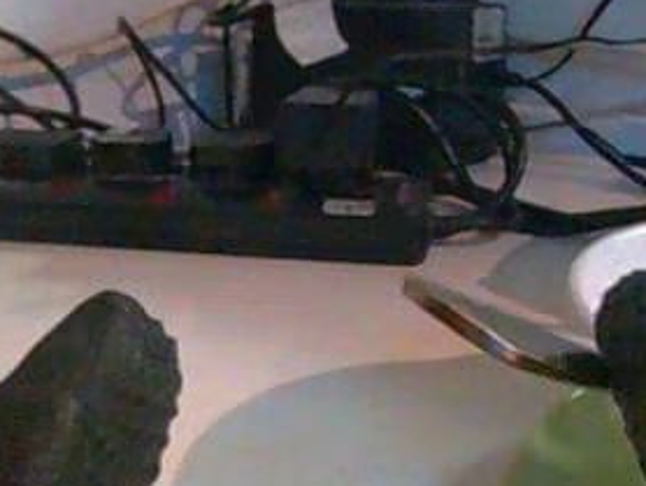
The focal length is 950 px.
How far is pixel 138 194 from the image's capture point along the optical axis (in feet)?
1.515

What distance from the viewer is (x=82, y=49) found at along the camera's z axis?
2.033ft

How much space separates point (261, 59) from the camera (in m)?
0.637

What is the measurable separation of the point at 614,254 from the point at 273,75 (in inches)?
17.79

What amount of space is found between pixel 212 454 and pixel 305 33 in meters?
0.382

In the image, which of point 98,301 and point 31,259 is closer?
point 98,301

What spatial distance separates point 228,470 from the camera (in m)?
0.253

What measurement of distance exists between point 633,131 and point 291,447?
425mm

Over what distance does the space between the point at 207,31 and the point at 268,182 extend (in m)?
0.273

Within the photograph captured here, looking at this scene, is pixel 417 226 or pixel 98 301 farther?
pixel 417 226

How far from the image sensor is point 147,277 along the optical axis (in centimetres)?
41.8

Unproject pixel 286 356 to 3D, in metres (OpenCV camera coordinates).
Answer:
(-0.013, 0.041, 0.330)

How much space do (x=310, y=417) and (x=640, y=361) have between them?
0.196 m

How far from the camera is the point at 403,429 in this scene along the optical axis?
0.275 metres

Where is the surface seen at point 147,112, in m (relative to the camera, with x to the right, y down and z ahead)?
(-0.127, -0.092, 0.677)

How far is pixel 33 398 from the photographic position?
7.6cm

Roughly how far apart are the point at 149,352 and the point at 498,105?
1.449 feet

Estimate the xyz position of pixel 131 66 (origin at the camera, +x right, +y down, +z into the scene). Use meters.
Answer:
(-0.135, -0.122, 0.659)

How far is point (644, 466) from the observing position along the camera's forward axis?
0.301 feet

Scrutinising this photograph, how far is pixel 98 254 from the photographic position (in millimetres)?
450
